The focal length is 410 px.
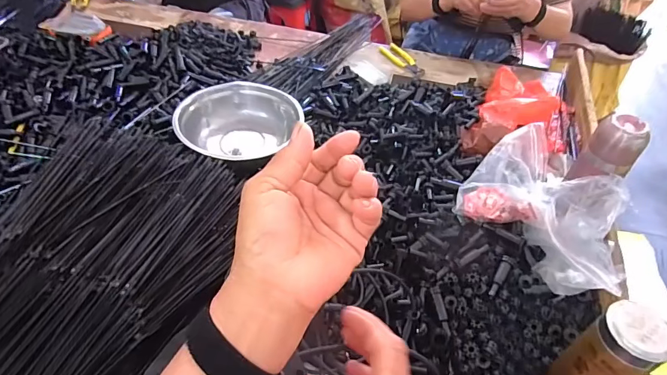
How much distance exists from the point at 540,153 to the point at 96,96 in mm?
932

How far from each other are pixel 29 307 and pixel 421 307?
0.495 m

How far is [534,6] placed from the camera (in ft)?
3.365

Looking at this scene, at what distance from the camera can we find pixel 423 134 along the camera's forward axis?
0.768m

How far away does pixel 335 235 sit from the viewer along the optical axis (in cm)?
27.7

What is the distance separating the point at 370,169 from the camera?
30.09 inches

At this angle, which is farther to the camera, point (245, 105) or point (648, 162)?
point (648, 162)

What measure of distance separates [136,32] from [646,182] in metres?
2.312

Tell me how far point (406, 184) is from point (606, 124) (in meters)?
0.290

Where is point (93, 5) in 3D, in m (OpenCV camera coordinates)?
(-0.779, -0.589, 1.323)

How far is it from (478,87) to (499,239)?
53.5 centimetres

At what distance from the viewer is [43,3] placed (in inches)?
51.55

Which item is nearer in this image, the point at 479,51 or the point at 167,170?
the point at 167,170

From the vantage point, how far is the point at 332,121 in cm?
90.4

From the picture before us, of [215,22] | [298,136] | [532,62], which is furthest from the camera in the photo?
[532,62]

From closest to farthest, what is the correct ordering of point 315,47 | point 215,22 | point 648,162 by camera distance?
point 315,47
point 215,22
point 648,162

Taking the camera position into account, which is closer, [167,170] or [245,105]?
[167,170]

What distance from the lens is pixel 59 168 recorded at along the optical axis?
0.599 meters

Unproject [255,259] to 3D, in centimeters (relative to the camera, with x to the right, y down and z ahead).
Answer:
(-4.5, 4.1, 23.5)

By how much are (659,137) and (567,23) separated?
5.157 feet

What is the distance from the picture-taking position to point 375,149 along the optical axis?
777 mm

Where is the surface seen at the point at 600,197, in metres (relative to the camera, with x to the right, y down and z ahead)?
(0.375, 0.015, 0.573)

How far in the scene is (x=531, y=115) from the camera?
0.782 meters
